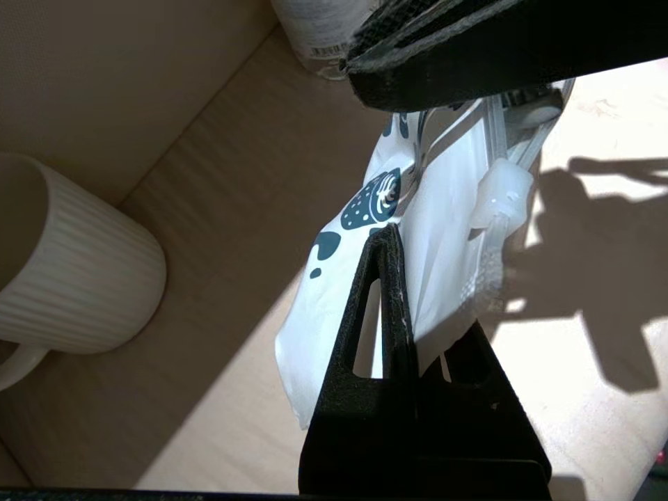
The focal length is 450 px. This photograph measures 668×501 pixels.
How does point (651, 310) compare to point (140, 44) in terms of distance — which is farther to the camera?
point (140, 44)

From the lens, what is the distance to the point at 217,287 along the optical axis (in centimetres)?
28.7

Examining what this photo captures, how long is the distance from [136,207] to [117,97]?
7.4 centimetres

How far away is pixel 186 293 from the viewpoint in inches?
11.46

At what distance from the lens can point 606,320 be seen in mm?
219

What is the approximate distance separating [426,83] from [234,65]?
0.988ft

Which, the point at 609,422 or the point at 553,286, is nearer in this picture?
the point at 609,422

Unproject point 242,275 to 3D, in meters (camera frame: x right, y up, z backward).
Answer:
(-0.056, -0.016, -0.285)

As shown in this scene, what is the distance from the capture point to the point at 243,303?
0.278 meters

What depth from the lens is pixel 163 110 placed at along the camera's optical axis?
320 millimetres

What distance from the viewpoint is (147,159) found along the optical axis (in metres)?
0.331

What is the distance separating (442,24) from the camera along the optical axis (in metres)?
0.077

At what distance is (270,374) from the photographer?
256 mm

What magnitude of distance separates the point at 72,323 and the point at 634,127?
1.076ft

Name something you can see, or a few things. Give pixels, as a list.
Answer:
- slim toothbrush (496, 202)

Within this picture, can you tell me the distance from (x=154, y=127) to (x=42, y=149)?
2.79 inches

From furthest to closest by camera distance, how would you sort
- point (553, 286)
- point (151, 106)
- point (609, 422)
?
point (151, 106)
point (553, 286)
point (609, 422)

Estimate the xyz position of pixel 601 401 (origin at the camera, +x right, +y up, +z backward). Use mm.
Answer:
(129, -73, -208)
